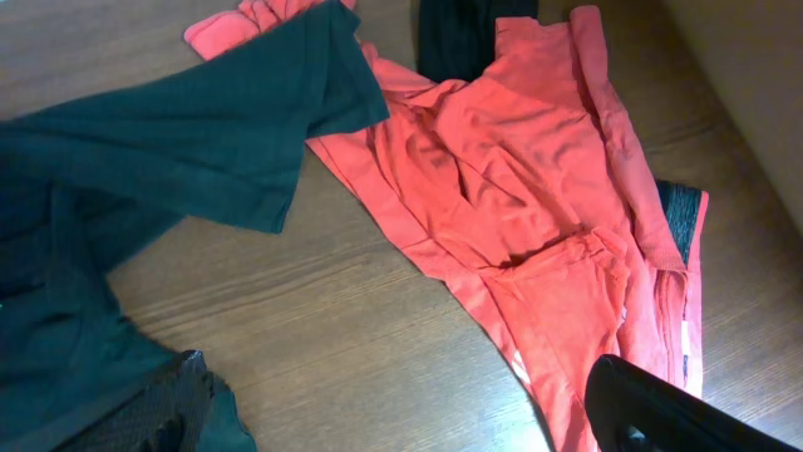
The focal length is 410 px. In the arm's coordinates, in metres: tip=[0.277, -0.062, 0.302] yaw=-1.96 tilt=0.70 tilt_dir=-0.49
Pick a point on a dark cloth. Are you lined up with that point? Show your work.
Dark cloth: pixel (141, 156)
Spot straight below the gripper: (372, 344)
Error right in the picture: about -0.232 m
Error up in the picture: about 0.177 m
Picture right, in the arm's axes = (cos(yaw), sin(yaw)) = (cos(-1.96), sin(-1.96)) = (-0.379, -0.925)
Picture up, in the arm's axes = (-sin(yaw), cos(yaw)) = (0.925, -0.379)
Move = error right * picture right + error up * picture up = -0.232 * (-0.379, -0.925) + 0.177 * (0.925, -0.379) = (0.252, 0.148) m
New position = tip + move = (0.277, -0.062) + (0.252, 0.148) = (0.529, 0.086) m
Distance to move = sqrt(0.252^2 + 0.148^2) = 0.292 m
Lined up (within 0.02 m)? 0.292 >= 0.02, so no
